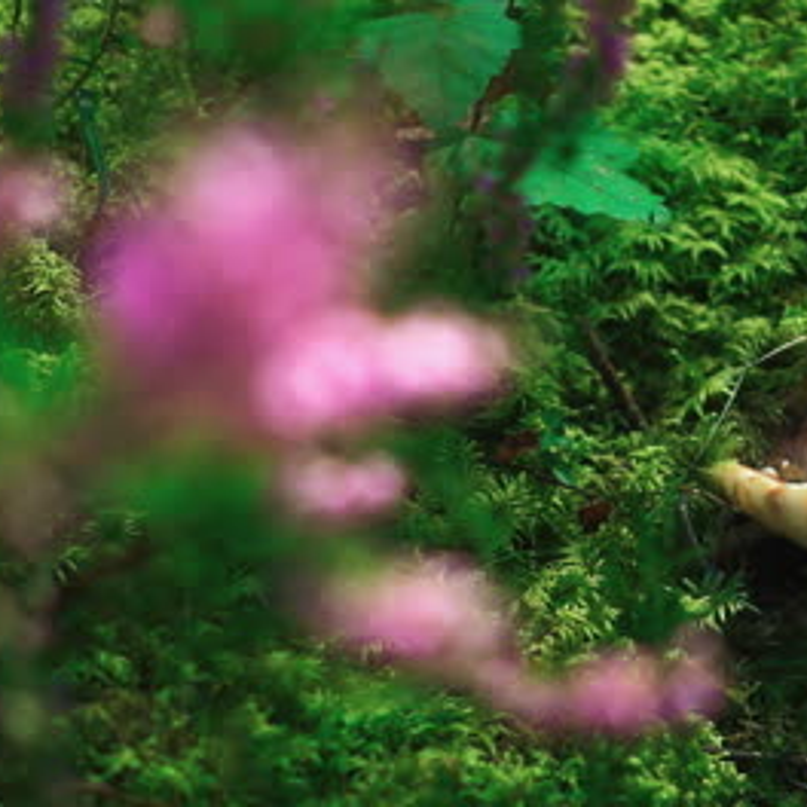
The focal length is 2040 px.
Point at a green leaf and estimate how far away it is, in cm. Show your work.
Pixel: (594, 181)
Endpoints: (533, 166), (670, 212)
Apparent span = sqrt((670 - 533)**2 + (212 - 166)**2) = 145 px
Real span ~ 3.6 cm
Distance = focal length * real span / apparent span = 2040 * 3.6 / 145 = 50.6 cm
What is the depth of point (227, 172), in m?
0.269
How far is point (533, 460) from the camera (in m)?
0.529
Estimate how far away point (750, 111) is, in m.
0.646
